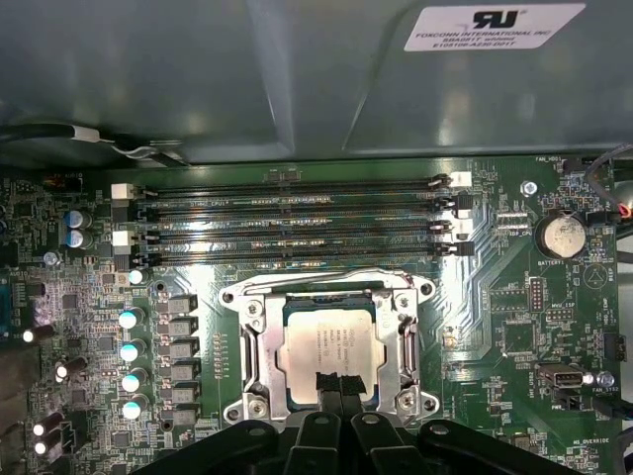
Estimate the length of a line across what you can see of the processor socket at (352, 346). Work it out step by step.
Real span ≈ 8.3 cm
Edge pixels: (240, 350), (417, 344)
Span in pixels = √((417 - 240)² + (350 - 344)²) = 177 px
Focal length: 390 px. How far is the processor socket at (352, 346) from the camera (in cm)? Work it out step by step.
Distance = focal length × real span / span in pixels = 390 × 8.3 / 177 = 18.3 cm
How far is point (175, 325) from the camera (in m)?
0.179
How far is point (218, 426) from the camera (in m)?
0.188
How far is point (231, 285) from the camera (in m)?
0.187
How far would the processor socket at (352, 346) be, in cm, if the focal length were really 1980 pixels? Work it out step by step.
Distance = focal length × real span / span in pixels = 1980 × 8.3 / 177 = 92.8 cm
